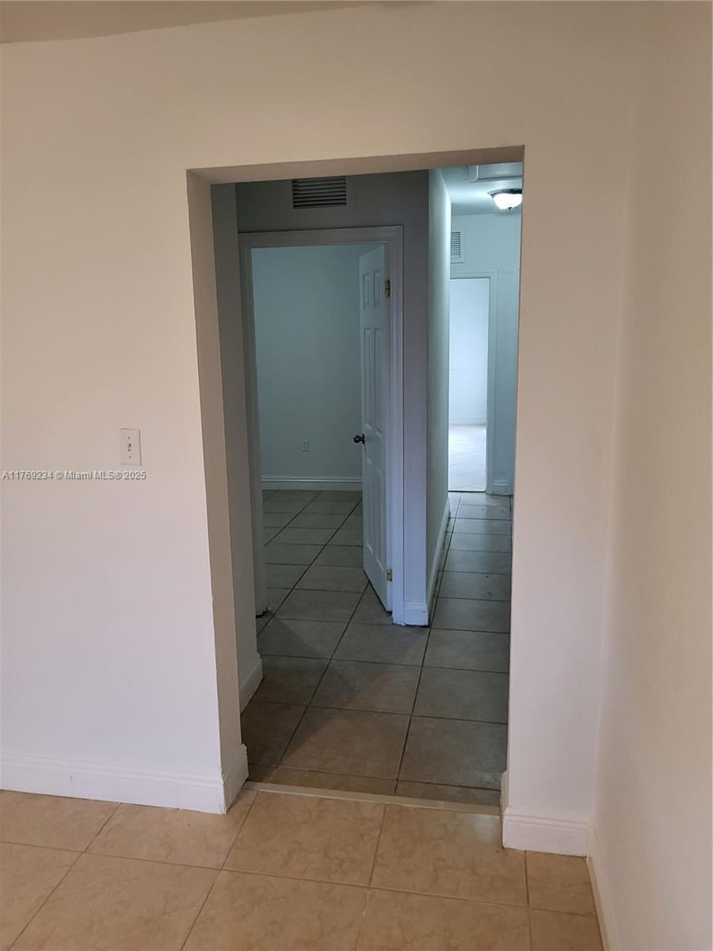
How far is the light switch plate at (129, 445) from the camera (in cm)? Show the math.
Opposite edges: (130, 428), (131, 467)
Physical size ≈ 12.1 cm
Size in the image = sqrt((131 - 130)^2 + (467 - 428)^2) = 39 px
Focal length ≈ 710 px
Depth = focal length * physical size / size in the image = 710 * 12.1 / 39 = 220.3 cm
